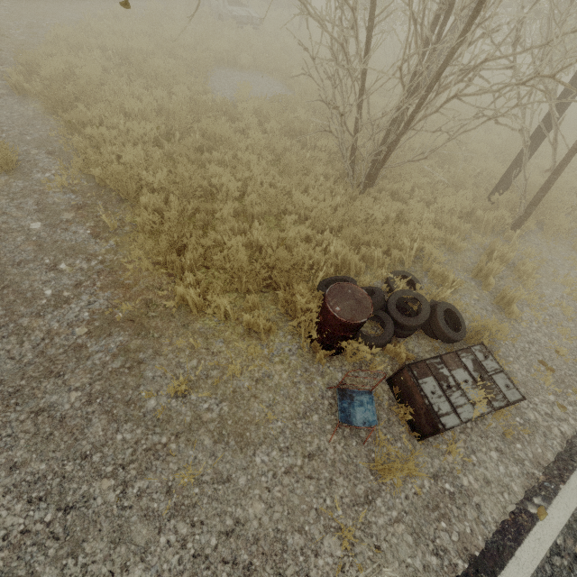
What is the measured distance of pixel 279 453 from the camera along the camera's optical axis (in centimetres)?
306

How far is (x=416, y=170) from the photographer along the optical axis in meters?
7.20

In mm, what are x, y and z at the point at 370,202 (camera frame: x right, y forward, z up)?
(1620, 5727, 1709)

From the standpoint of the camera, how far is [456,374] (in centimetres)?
344

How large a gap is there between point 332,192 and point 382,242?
1.96 metres

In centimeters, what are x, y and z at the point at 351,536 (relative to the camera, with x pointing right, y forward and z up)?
(58, 266, -229)

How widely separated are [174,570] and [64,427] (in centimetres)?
167

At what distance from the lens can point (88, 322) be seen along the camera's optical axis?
376cm

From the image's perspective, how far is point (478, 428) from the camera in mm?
3625

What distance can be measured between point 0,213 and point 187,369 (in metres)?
4.16

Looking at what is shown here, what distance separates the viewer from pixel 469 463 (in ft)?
11.0

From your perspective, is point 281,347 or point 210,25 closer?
point 281,347

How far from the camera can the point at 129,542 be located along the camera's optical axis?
8.05 feet

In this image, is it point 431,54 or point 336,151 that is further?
point 336,151

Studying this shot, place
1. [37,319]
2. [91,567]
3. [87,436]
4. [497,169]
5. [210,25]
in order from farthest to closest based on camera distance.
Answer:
[210,25]
[497,169]
[37,319]
[87,436]
[91,567]

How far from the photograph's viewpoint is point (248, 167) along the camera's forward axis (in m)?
6.12

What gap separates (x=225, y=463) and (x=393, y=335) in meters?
2.75

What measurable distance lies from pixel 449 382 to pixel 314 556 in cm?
224

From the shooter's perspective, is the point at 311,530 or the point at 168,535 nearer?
the point at 168,535

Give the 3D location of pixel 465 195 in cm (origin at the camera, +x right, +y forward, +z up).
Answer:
(405, 660, 213)

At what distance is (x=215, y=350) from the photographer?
12.0 ft

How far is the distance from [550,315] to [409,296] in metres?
2.99

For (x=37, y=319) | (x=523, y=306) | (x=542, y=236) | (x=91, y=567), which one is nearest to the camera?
(x=91, y=567)
